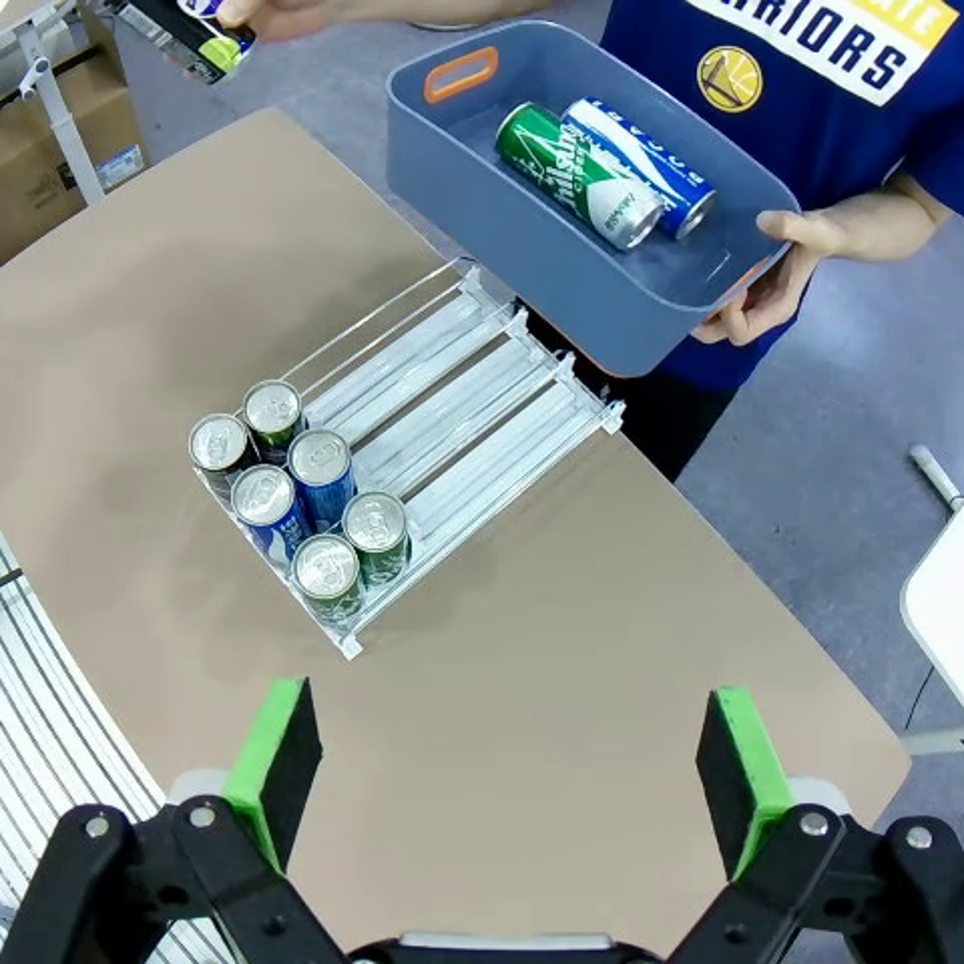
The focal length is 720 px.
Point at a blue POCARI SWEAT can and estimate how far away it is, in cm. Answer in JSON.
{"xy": [264, 501], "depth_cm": 55.4}
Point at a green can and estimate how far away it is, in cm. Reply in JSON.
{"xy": [545, 149], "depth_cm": 50.1}
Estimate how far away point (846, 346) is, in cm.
200.9
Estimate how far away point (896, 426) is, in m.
1.94
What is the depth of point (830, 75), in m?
0.46
